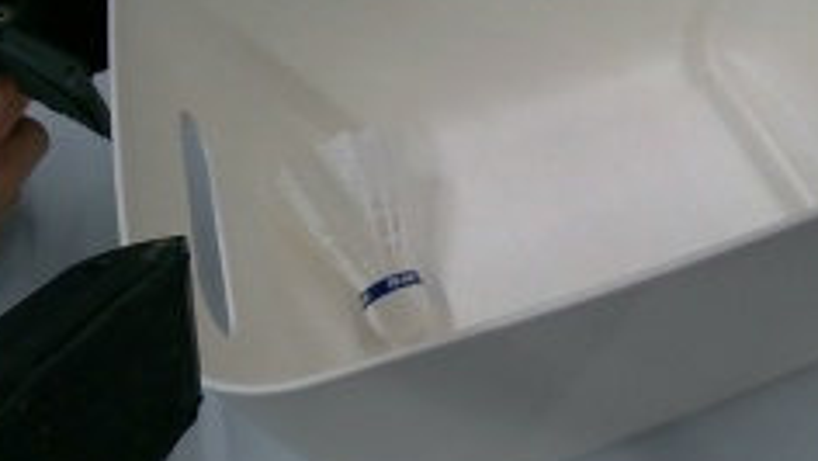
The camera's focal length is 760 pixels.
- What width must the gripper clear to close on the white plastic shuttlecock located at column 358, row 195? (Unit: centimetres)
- 5 centimetres.
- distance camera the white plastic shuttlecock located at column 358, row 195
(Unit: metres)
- 0.34 metres.
